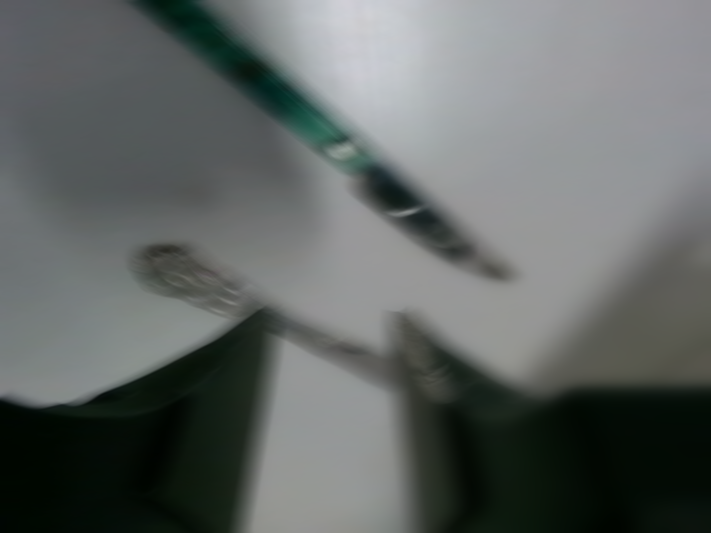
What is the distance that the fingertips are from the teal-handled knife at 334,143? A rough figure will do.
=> 0.07 m
